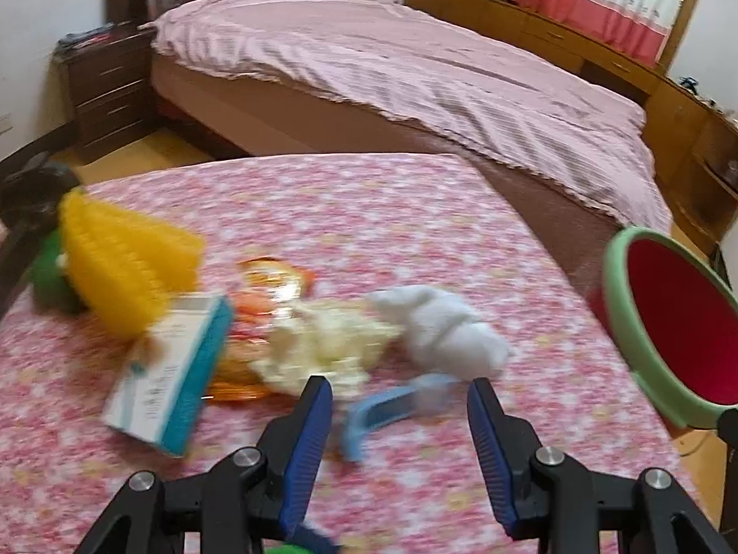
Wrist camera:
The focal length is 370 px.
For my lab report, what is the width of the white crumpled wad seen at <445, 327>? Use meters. 0.046 m
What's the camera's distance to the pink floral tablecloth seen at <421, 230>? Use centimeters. 31.3 cm
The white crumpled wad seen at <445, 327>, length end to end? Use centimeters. 7.2 cm
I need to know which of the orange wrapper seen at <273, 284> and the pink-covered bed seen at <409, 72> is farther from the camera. the pink-covered bed
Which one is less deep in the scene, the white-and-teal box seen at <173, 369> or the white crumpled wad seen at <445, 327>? the white-and-teal box
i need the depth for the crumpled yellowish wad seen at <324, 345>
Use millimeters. 176 mm
